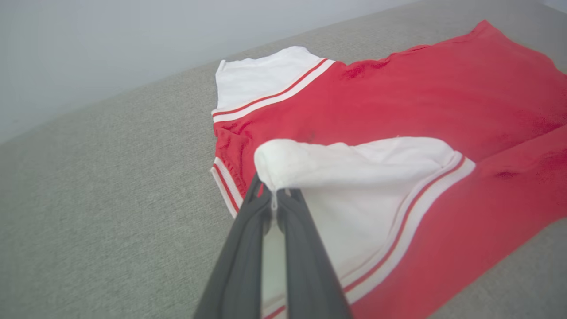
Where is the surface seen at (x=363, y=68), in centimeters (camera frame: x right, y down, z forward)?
(10.5, -10.8, 27.9)

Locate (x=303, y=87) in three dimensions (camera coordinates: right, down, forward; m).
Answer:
(0.025, -0.077, 0.260)

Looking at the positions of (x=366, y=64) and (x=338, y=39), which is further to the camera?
(x=338, y=39)

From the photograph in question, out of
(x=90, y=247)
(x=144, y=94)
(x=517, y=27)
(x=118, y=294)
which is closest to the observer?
(x=118, y=294)

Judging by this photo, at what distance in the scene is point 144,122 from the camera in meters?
0.266

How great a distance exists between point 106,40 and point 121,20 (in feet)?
0.156

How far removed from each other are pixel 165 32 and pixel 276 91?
30.5 centimetres

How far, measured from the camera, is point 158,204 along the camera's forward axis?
7.80 inches

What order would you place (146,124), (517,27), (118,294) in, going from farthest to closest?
(517,27) → (146,124) → (118,294)

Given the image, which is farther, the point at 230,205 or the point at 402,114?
the point at 402,114

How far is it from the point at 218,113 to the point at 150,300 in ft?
0.591

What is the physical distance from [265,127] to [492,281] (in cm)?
23.4

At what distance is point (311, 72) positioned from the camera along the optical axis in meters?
0.269

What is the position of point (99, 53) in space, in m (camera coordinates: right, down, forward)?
(-0.343, -0.185, 0.390)

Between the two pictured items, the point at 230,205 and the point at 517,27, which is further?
the point at 517,27

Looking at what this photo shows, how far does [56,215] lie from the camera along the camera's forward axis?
0.656 feet

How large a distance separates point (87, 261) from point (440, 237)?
0.947ft

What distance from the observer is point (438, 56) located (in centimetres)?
29.0

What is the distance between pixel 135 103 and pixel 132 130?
5.9 cm

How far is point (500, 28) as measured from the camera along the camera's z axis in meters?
0.341

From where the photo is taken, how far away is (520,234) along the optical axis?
16.7 centimetres

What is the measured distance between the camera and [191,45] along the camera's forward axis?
44.4cm

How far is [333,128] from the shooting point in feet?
0.752
